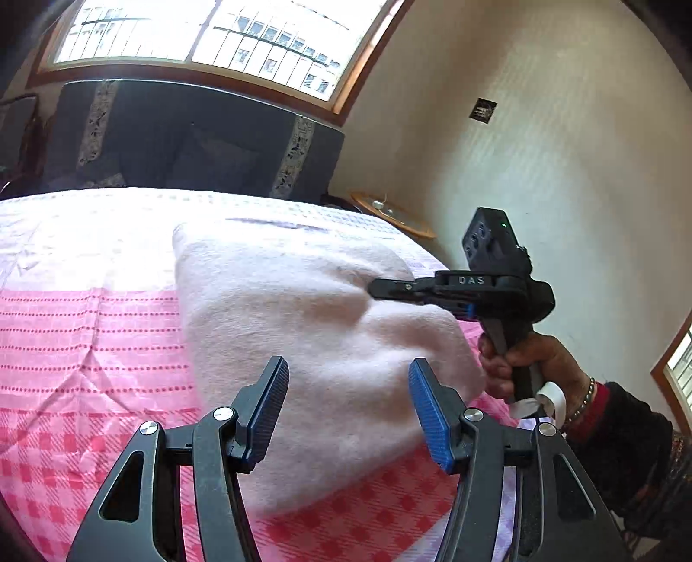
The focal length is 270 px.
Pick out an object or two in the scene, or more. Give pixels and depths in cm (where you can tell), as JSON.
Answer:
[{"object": "pink-and-white checked bedspread", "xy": [87, 346]}, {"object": "beige knitted garment", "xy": [312, 328]}, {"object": "round wooden side table", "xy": [393, 213]}, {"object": "dark upholstered headboard", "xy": [194, 143], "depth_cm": 82.2}]

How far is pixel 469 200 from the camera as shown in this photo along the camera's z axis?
5.044 ft

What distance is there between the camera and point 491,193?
4.637ft

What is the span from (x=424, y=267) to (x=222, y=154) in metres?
0.921

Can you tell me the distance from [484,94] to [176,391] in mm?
2166

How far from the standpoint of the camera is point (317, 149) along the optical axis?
124.0 centimetres

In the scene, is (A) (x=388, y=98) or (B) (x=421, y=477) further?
(A) (x=388, y=98)

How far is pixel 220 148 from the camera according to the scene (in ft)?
2.943

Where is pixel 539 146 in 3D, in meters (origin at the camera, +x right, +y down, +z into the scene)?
(1.165, -0.888, 1.123)

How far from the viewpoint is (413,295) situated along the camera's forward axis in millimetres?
221

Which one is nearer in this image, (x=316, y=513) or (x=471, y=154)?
(x=316, y=513)

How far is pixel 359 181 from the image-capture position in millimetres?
1758

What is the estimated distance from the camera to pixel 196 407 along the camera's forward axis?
15.3cm

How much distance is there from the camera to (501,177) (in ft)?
4.427

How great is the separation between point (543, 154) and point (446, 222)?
833 mm

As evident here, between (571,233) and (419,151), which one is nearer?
(571,233)

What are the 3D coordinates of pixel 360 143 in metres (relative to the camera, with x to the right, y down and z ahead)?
(0.085, -0.980, 1.560)

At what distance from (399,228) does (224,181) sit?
2.756 ft
